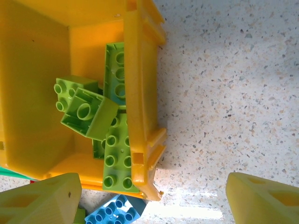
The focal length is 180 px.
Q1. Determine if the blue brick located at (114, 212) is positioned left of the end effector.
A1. Yes.

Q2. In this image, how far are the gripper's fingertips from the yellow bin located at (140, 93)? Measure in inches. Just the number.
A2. 2

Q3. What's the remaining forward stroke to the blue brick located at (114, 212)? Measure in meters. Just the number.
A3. 0.06

